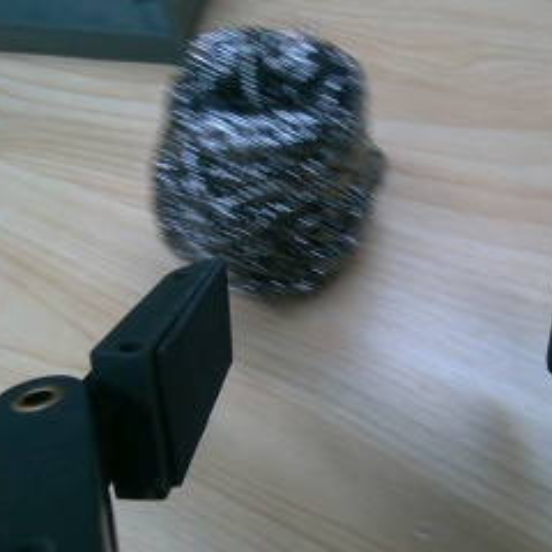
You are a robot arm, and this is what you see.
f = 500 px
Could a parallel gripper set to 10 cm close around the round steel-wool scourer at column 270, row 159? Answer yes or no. yes
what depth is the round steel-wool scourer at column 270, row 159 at 11 cm
